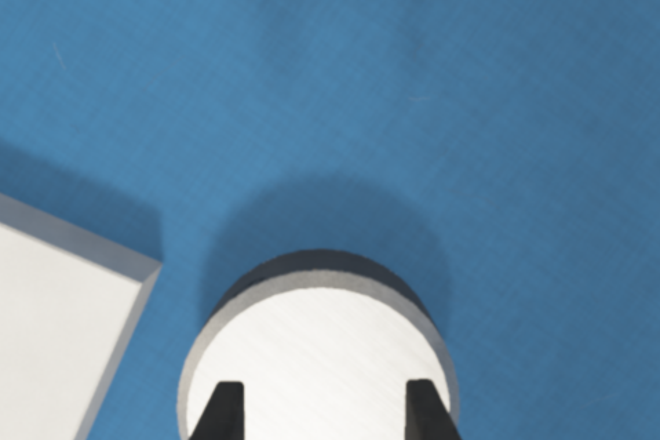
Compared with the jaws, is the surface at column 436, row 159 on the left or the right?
Right
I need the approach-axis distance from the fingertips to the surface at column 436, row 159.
9.3 cm
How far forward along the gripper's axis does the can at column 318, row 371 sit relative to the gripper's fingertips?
5.5 cm
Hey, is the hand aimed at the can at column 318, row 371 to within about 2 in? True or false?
True
